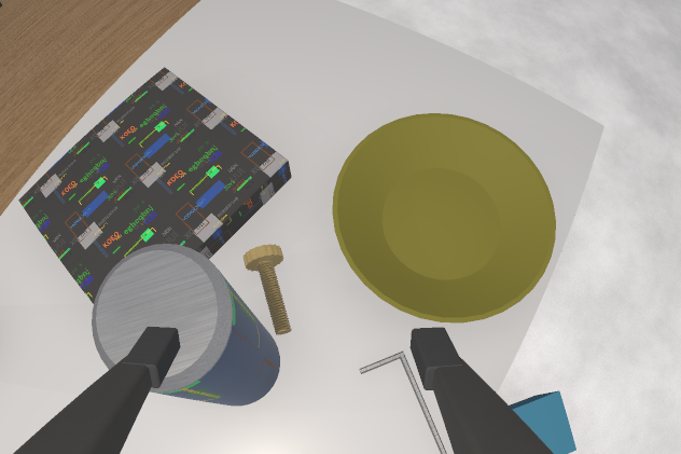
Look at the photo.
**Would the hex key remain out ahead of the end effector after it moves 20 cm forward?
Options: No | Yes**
No

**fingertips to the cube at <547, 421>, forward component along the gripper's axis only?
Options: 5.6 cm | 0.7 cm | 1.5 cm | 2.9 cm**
5.6 cm

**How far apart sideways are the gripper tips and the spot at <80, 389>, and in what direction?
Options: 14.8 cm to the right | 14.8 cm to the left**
14.8 cm to the left

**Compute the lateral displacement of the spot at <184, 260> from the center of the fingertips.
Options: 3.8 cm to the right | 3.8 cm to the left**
3.8 cm to the left

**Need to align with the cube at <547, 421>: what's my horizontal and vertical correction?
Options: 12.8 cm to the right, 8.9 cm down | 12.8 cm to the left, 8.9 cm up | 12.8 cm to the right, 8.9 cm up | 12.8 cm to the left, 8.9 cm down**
12.8 cm to the right, 8.9 cm down

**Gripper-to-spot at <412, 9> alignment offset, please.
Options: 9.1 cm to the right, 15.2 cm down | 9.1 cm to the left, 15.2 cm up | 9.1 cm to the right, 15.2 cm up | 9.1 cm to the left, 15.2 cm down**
9.1 cm to the right, 15.2 cm up

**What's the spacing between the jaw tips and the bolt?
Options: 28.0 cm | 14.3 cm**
14.3 cm

